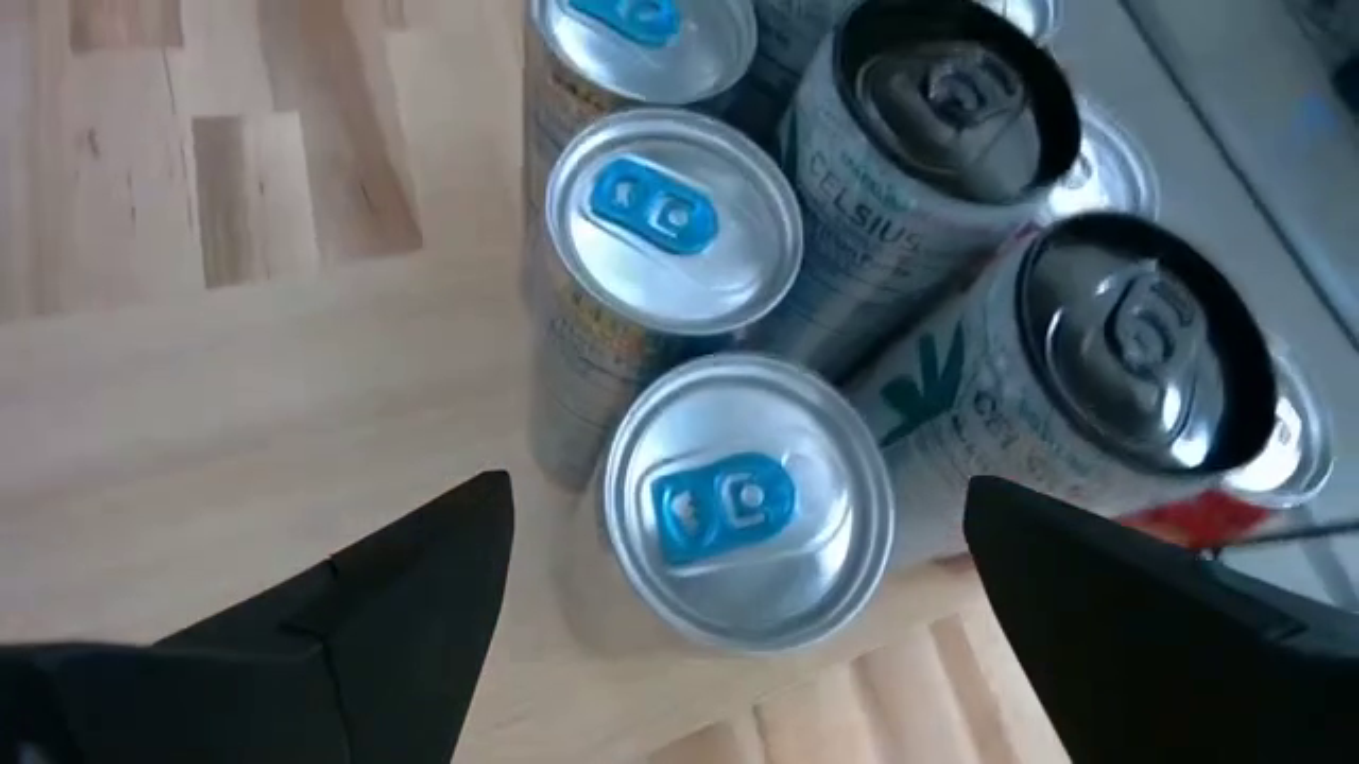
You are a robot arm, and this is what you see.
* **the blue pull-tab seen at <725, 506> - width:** 1.4 cm
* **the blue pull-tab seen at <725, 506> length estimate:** 2.5 cm
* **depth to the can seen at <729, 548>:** 11.5 cm
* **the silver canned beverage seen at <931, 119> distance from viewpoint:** 13.3 cm
